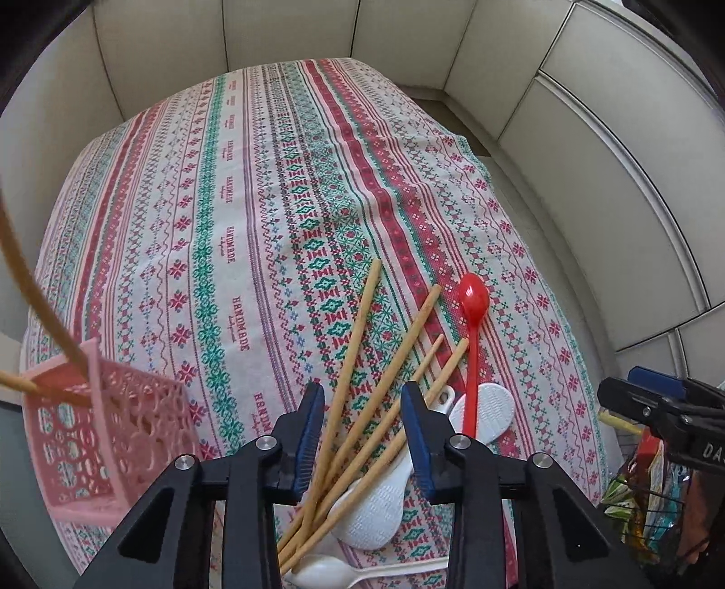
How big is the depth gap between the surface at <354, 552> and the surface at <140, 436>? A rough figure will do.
56 millimeters
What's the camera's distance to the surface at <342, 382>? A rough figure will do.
178 millimeters
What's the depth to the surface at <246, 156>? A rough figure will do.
245 millimeters
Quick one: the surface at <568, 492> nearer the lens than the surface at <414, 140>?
yes
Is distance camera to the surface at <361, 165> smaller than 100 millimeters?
no
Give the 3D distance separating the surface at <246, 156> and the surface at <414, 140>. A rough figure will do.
192 millimeters
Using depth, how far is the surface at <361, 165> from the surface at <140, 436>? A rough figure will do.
288 millimeters
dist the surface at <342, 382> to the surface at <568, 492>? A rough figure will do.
147 millimeters
